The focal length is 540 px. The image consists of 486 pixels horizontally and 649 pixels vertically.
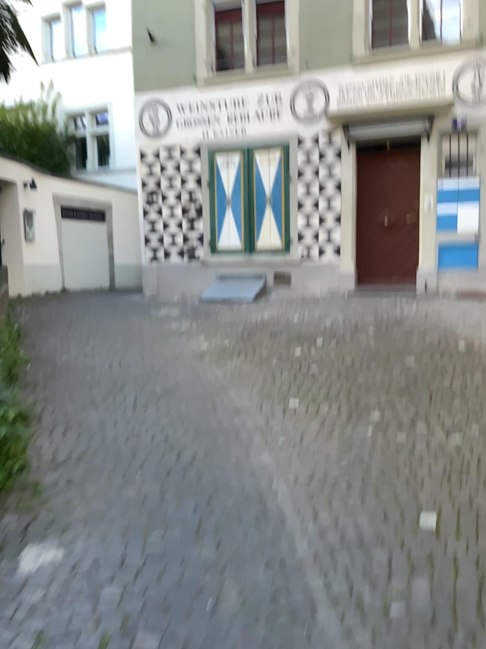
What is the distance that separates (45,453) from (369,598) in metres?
1.88

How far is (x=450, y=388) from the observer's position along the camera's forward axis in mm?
4020

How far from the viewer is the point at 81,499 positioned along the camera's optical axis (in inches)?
99.1

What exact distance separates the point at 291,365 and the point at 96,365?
1774mm

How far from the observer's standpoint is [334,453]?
3055 millimetres

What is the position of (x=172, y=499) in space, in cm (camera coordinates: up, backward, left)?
(-86, -256, 33)

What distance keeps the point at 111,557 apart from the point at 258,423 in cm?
163

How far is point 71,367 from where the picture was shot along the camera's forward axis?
478 cm

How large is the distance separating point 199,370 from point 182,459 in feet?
6.14

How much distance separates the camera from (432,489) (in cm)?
260

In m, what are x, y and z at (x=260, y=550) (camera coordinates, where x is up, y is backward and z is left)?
(-0.94, -2.19, -0.08)

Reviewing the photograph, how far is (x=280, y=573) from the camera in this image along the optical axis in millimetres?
2049

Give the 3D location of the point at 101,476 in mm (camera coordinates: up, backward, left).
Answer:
(-811, -2750, 718)

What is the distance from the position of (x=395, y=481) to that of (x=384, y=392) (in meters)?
1.36

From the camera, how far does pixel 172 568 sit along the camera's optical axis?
80.6 inches

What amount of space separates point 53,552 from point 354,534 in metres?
1.23

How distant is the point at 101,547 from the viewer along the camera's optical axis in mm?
2148

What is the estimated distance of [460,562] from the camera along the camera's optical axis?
6.75 ft
